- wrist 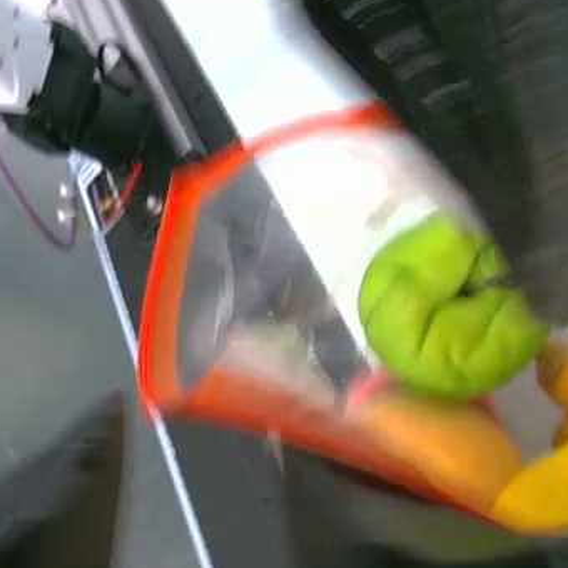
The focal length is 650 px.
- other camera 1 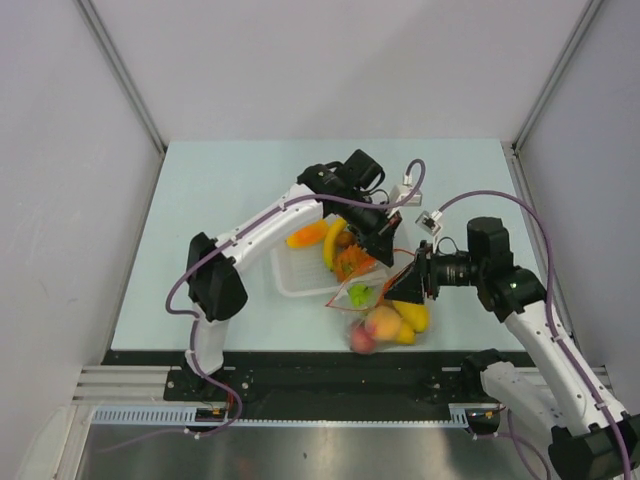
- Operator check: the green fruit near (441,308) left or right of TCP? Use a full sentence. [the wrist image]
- Relative to the end effector, the green fruit near (441,308) falls on the right.
